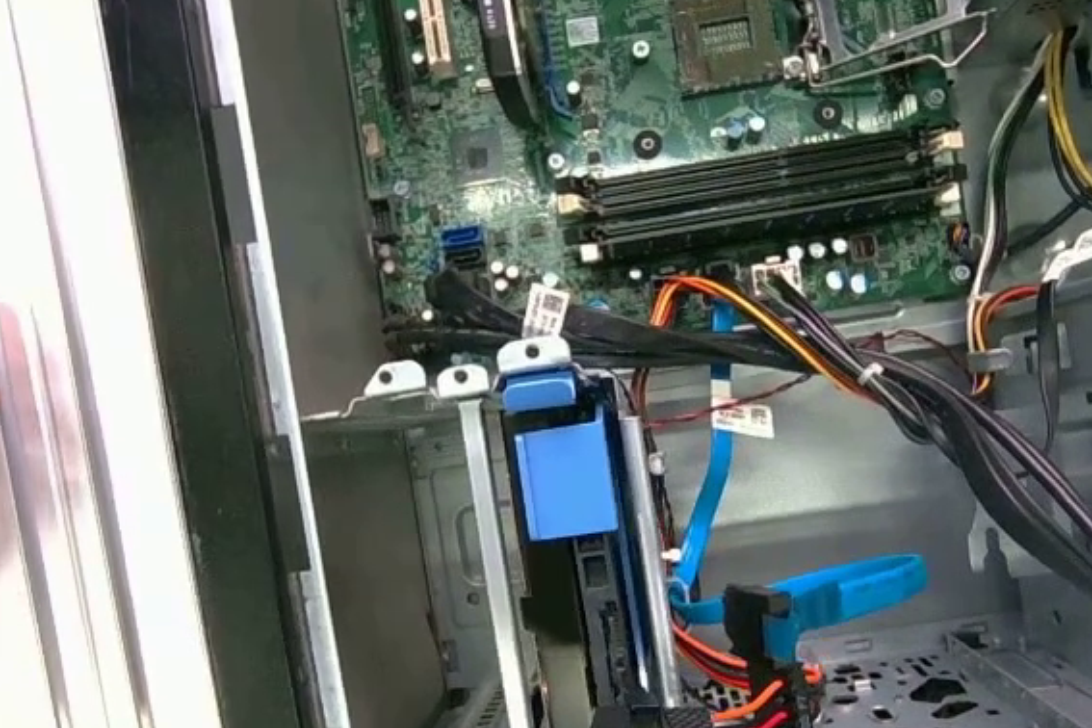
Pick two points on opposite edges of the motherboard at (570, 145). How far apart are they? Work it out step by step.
Physical size ≈ 24.2 cm
Edge pixels: (361, 151), (959, 135)
Size in the image = √((959 - 361)² + (151 - 135)²) = 598 px
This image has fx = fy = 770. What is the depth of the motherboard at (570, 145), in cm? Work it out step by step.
Distance from the camera = focal length × physical size / size in the image = 770 × 24.2 / 598 = 31.2 cm
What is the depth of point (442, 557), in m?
0.341
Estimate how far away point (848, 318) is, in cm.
32.0
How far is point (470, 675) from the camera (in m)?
0.341
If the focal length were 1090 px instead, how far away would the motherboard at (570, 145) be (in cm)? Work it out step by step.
Distance from the camera = focal length × physical size / size in the image = 1090 × 24.2 / 598 = 44.1 cm
